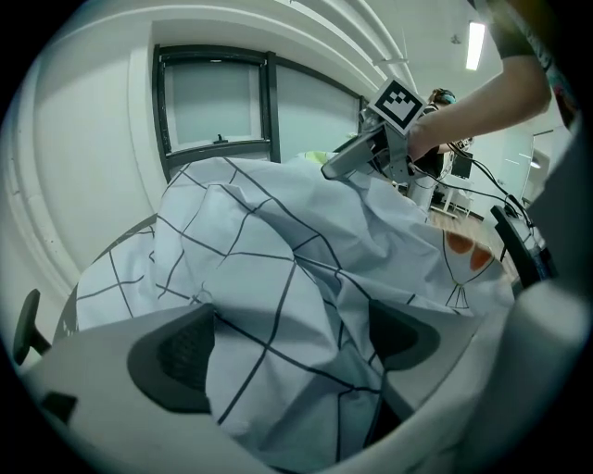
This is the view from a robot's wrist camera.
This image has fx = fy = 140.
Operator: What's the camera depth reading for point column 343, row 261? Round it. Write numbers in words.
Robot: eleven centimetres
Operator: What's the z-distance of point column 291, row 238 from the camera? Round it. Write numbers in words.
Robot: twelve centimetres
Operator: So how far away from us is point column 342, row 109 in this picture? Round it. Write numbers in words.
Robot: one hundred forty-eight centimetres
